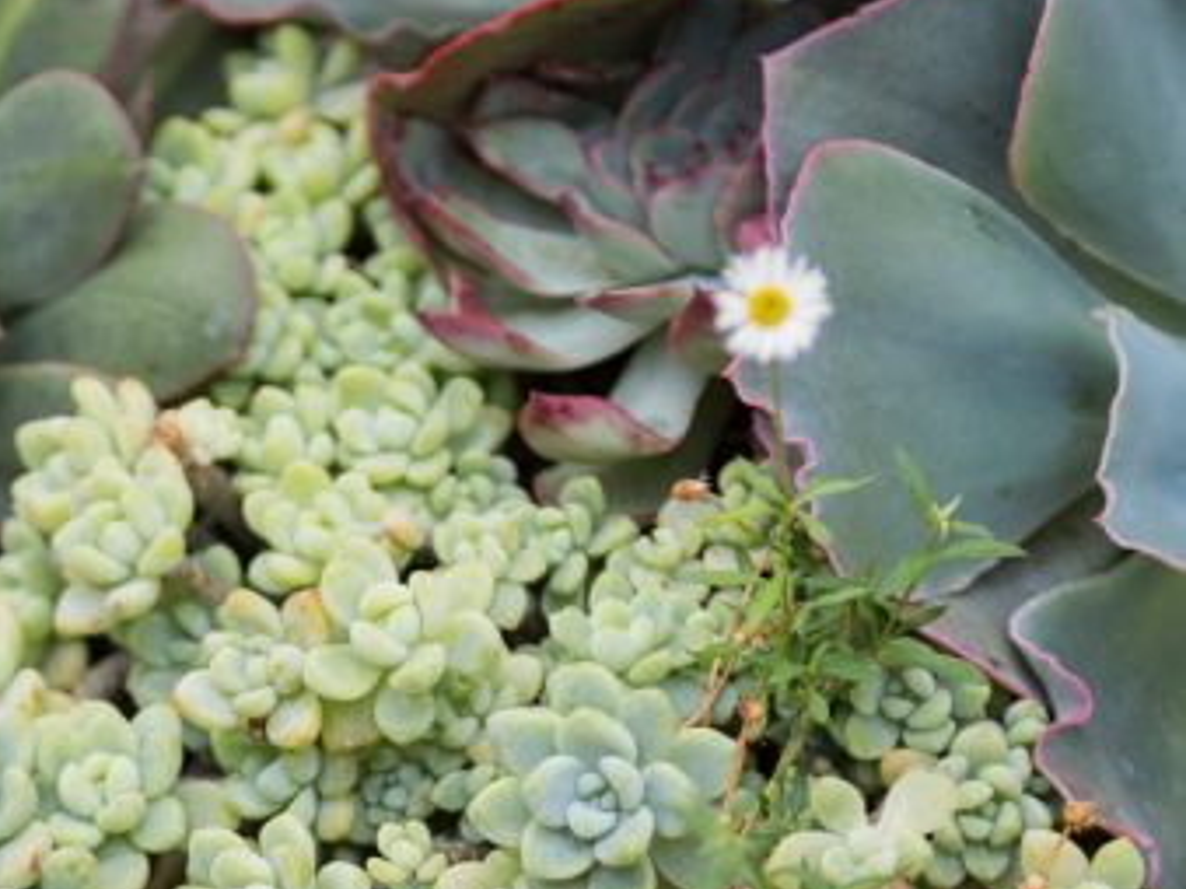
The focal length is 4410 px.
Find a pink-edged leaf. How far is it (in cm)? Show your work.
Pixel: (939, 355)
Edges: (869, 145), (1002, 537)
Span in the image = √((1002 - 869)² + (537 - 145)²) = 414 px
True span ≈ 7.5 cm
Depth = focal length × true span / span in the image = 4410 × 7.5 / 414 = 79.9 cm
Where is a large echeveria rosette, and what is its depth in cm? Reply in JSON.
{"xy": [593, 197], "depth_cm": 85.0}
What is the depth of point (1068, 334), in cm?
80.5
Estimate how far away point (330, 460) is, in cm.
84.0
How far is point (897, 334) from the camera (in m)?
0.798
